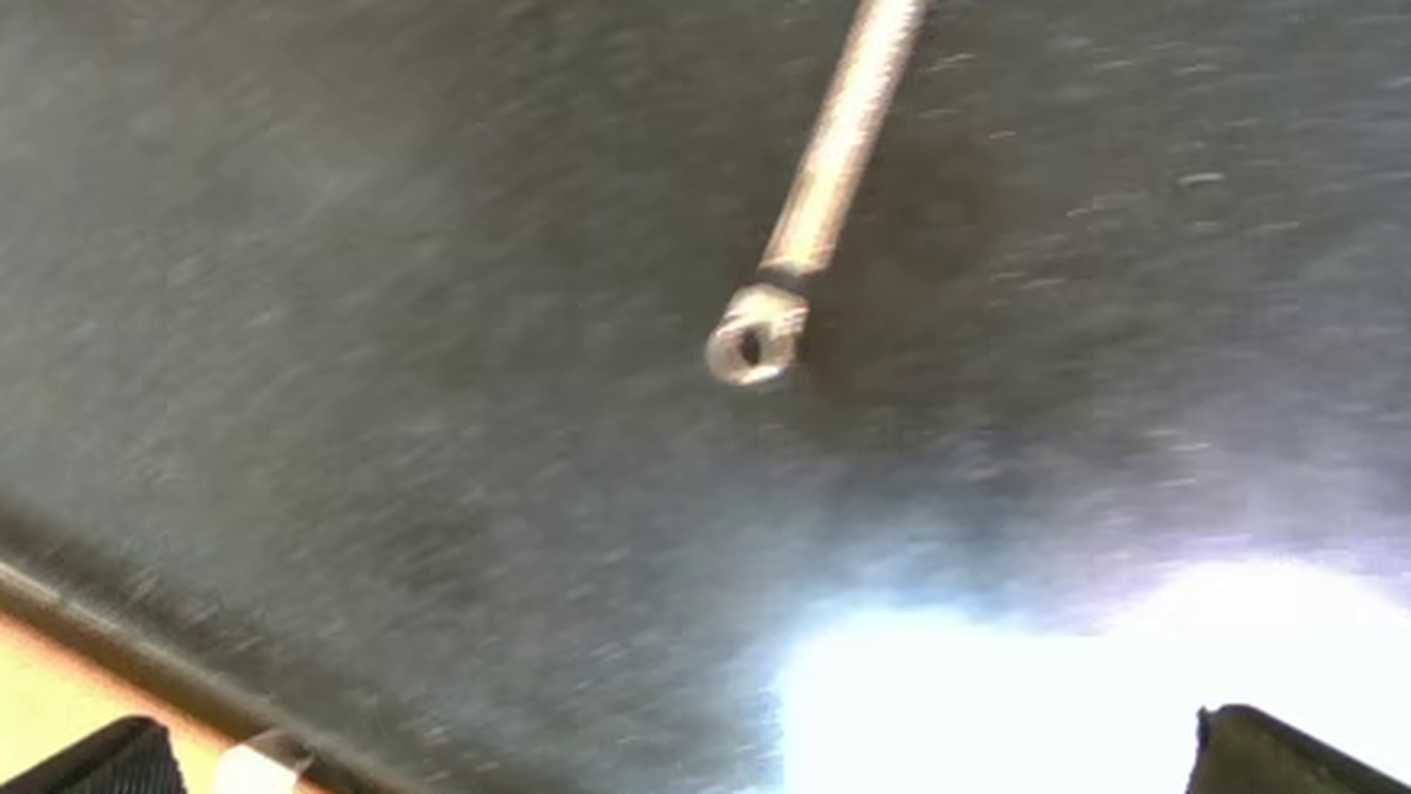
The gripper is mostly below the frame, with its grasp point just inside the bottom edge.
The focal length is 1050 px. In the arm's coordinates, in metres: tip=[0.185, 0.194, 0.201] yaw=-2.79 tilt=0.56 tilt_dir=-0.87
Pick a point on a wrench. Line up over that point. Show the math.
Wrench: pixel (869, 75)
Spot straight below the gripper: (854, 570)
Offset right in the picture: about 0.003 m
Offset up in the picture: about 0.136 m
Picture right, in the arm's axes = (cos(yaw), sin(yaw)) = (cos(-2.79), sin(-2.79)) = (-0.939, -0.344)
Picture up, in the arm's axes = (-sin(yaw), cos(yaw)) = (0.344, -0.939)
Move = offset right * picture right + offset up * picture up = 0.003 * (-0.939, -0.344) + 0.136 * (0.344, -0.939) = (0.044, -0.129) m
Goal = tip + move = (0.185, 0.194) + (0.044, -0.129) = (0.229, 0.065) m
Length of the move = sqrt(0.044^2 + (-0.129)^2) = 0.136 m
Lined up to begin with (within 0.02 m)? 0.136 >= 0.02, so no
